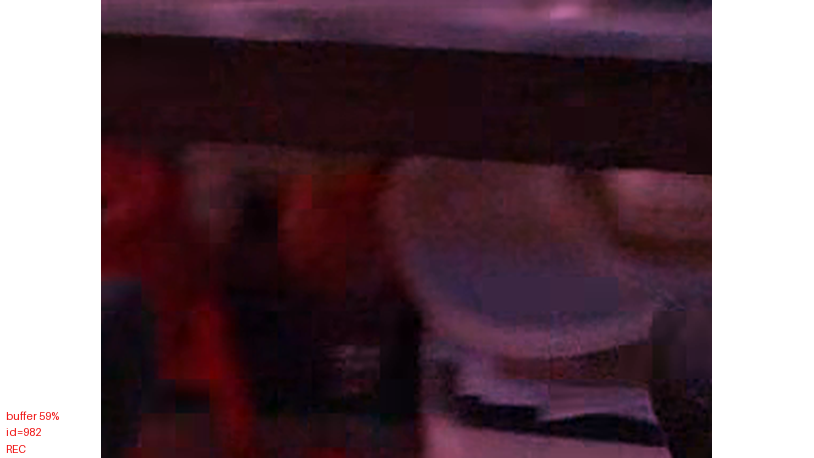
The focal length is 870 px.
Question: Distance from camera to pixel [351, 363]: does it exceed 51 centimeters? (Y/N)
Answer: Y

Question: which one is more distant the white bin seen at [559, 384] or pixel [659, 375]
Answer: The white bin seen at [559, 384]

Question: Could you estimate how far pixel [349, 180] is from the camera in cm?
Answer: About 103.7 centimeters

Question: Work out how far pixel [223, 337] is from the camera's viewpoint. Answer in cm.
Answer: About 89.5 centimeters

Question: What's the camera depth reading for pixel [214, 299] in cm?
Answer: About 86.6 centimeters

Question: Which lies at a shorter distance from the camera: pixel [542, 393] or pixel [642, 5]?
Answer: Pixel [642, 5]

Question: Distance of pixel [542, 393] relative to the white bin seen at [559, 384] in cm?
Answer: About 1.9 centimeters

